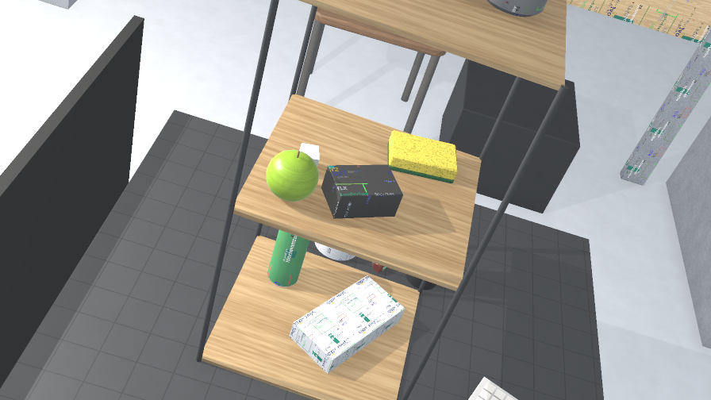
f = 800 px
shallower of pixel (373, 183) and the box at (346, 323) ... pixel (373, 183)
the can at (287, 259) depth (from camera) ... 4.3 ft
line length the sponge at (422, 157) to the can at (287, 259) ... 1.0 ft
